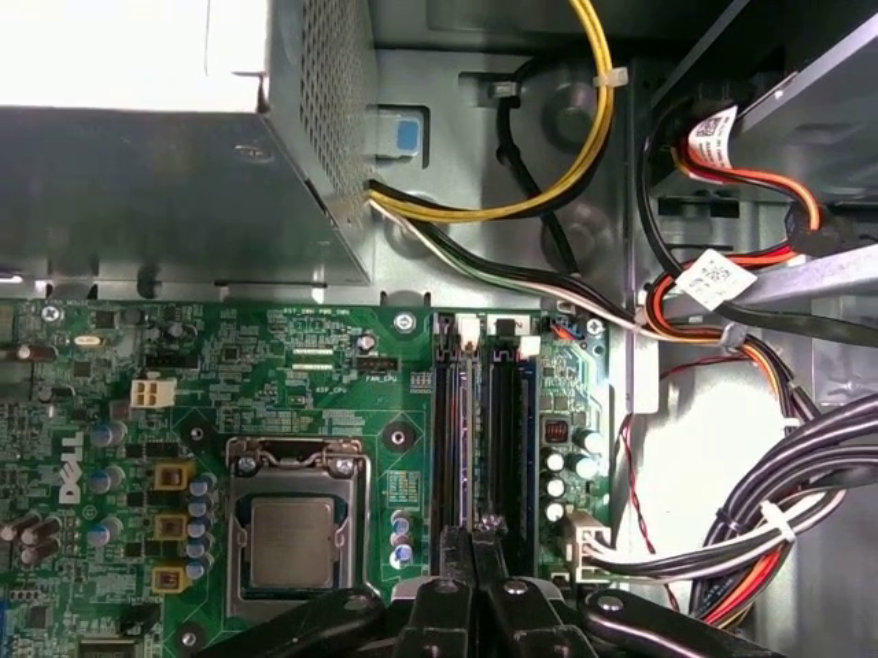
How far is the motherboard at pixel (217, 465) to the square silver processor socket at pixel (294, 551)?
A. 3.3 in B. 1.7 in C. 0.9 in
Answer: B. 1.7 in
Width across the square silver processor socket at pixel (294, 551), please.
A. 2.0 in B. 3.4 in C. 0.7 in D. 1.2 in
Answer: D. 1.2 in
Camera distance of the square silver processor socket at pixel (294, 551)?
A. 7.7 in B. 32.1 in C. 12.4 in D. 20.0 in
Answer: A. 7.7 in
